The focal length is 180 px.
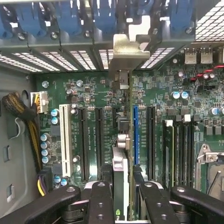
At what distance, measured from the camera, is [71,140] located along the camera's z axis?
0.23 metres

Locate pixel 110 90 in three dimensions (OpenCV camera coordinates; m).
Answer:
(-0.002, -0.026, 0.222)

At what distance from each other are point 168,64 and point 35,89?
163 millimetres

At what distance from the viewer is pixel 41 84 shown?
22.2 centimetres

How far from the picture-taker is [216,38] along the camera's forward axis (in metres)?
0.17

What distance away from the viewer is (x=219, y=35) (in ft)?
0.54

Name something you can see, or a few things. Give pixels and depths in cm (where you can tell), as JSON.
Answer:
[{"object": "gpu", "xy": [122, 168]}, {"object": "green motherboard", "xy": [102, 88], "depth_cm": 22.2}]

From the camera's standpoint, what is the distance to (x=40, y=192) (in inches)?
7.74

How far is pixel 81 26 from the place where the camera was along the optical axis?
10.6 centimetres

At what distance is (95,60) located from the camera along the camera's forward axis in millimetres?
162

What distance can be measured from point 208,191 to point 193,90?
0.419ft

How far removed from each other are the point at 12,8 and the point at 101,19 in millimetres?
49

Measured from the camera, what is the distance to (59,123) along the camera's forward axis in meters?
0.22

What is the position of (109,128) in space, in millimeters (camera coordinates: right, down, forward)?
(-3, 21, 225)

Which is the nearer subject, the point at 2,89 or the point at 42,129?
the point at 2,89

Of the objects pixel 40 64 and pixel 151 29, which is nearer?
pixel 151 29

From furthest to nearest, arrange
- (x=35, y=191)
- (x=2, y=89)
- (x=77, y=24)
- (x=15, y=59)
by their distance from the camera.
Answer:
(x=35, y=191) → (x=2, y=89) → (x=15, y=59) → (x=77, y=24)

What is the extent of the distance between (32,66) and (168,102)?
15.5 centimetres
